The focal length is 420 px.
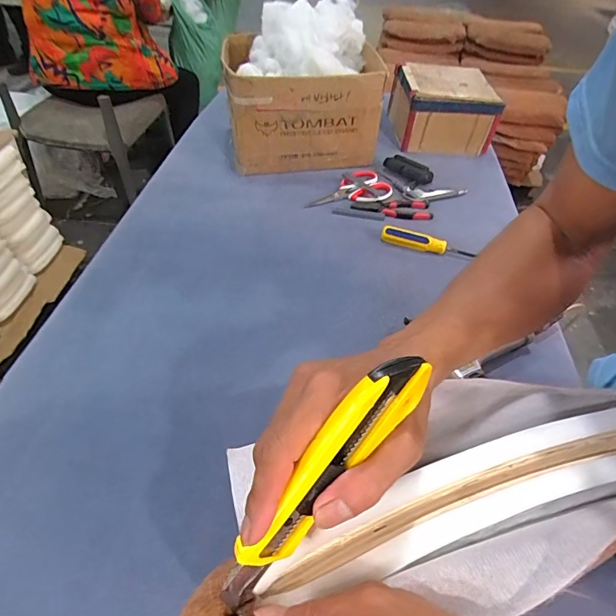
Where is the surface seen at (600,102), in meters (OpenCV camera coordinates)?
(0.200, -0.141, 0.290)

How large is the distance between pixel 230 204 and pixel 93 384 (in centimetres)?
44.6

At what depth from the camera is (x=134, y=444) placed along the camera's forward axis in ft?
1.611

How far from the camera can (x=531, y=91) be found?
198.6 centimetres

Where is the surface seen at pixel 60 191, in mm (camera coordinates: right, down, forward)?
(-1258, -593, 2160)

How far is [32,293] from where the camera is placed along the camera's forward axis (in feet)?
4.983

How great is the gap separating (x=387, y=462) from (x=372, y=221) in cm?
63.5

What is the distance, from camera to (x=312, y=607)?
0.738 feet

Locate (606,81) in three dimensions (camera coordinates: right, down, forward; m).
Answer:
(0.202, -0.153, 0.287)

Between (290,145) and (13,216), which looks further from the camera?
(13,216)

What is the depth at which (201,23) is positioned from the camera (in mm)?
1954

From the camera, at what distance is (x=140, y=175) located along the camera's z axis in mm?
2301

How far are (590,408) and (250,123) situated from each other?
2.373 feet

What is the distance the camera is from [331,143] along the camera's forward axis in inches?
34.51

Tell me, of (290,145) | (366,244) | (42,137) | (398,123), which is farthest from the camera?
(42,137)

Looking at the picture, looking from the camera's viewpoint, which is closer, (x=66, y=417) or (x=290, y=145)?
(x=66, y=417)

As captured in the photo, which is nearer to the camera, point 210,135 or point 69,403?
point 69,403

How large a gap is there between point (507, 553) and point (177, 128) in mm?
2423

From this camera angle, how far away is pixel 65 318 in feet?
2.012

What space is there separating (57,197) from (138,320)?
6.402 ft

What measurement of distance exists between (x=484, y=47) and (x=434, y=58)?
26.7 centimetres

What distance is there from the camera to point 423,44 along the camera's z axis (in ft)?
7.335

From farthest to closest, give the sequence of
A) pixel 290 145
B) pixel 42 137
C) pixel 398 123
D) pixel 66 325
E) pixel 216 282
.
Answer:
pixel 42 137 > pixel 398 123 > pixel 290 145 > pixel 216 282 > pixel 66 325
